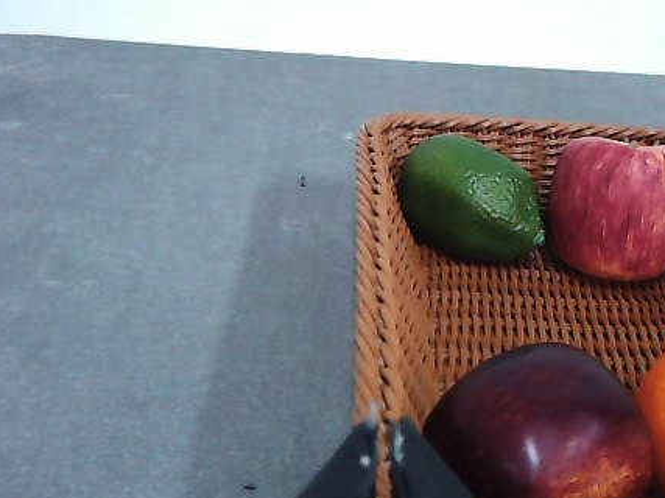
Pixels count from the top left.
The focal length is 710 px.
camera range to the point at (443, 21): 27.2in
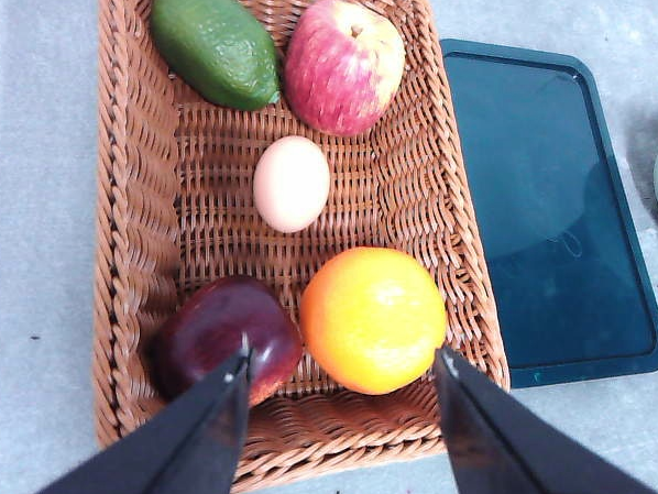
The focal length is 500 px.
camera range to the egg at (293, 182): 10.9in
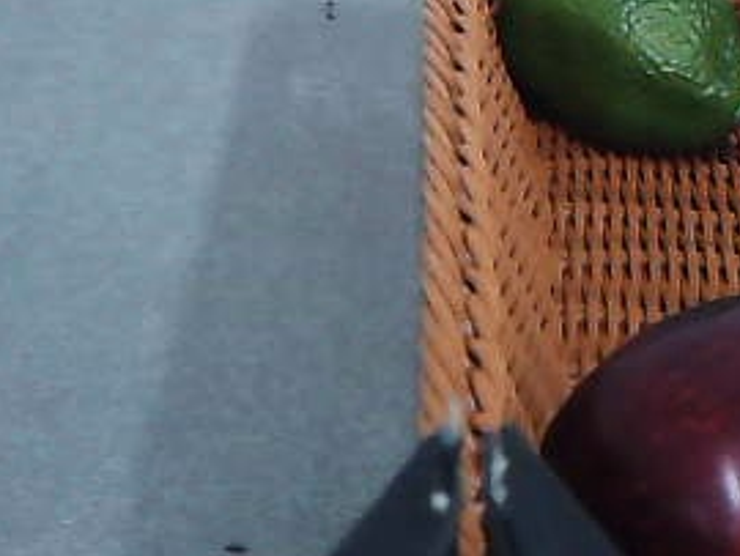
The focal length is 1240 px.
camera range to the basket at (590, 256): 12.9in
